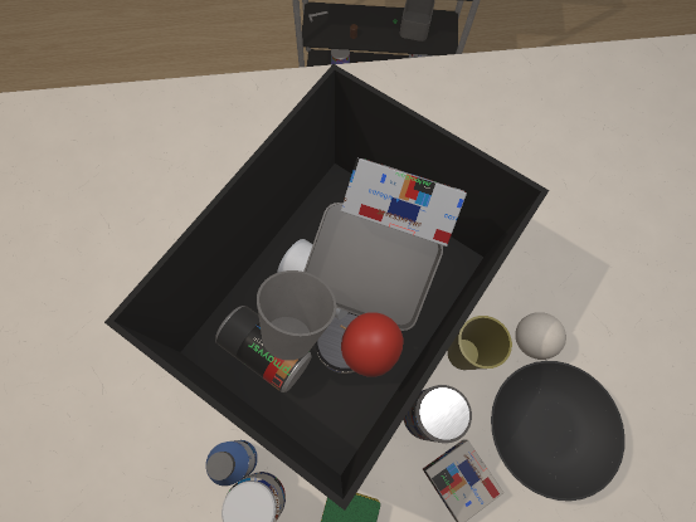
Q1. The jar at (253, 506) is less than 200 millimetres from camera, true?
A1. Nope

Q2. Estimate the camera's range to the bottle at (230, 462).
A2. The depth is 529 millimetres.

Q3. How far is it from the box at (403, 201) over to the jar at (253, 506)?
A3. About 384 millimetres apart.

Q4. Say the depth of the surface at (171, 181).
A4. Depth: 774 millimetres.

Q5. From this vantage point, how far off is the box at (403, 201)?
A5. Looks like 520 millimetres.

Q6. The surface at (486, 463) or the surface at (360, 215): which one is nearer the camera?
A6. It's the surface at (360, 215).

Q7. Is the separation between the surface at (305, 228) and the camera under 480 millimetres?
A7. Nope

